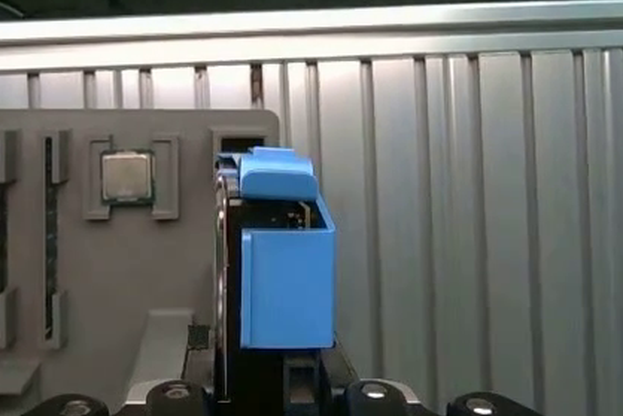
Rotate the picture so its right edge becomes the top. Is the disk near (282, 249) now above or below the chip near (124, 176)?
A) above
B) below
A
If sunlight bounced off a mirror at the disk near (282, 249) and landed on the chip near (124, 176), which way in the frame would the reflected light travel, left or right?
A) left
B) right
A
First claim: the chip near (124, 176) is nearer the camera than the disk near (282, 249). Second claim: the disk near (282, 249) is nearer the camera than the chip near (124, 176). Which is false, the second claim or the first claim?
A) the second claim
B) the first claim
B
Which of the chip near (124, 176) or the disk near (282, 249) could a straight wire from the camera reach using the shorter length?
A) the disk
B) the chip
A
